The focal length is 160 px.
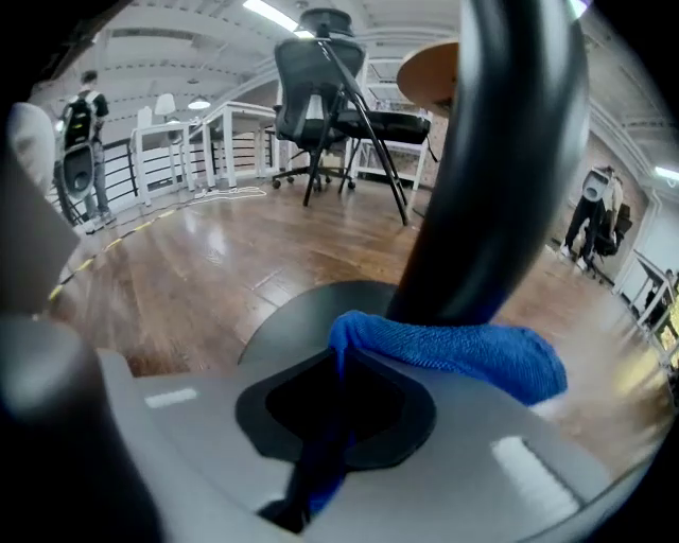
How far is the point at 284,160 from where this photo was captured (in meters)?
3.166

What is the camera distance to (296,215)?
57.3cm

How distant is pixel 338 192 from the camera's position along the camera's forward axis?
1.048 meters

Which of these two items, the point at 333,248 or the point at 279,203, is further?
the point at 279,203

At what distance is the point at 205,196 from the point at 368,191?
1257mm

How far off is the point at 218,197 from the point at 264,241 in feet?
2.759

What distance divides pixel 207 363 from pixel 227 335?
43 mm

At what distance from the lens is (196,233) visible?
0.408 metres

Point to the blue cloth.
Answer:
[455, 356]

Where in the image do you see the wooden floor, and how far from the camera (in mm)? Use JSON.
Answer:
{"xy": [191, 265], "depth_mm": 278}

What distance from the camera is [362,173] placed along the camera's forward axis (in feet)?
7.805

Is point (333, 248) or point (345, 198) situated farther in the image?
point (345, 198)

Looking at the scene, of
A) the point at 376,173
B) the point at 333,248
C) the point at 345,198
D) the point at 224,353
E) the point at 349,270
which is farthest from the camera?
the point at 376,173

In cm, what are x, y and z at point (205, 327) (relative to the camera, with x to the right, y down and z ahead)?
(-18.8, 8.0, 17.5)

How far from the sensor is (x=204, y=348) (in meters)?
0.151

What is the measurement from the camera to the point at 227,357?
0.490 ft

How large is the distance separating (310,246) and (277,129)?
1062 mm

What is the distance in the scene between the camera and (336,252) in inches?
14.40

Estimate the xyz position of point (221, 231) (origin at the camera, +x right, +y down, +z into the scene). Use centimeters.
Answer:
(-37.3, -11.5, 42.3)
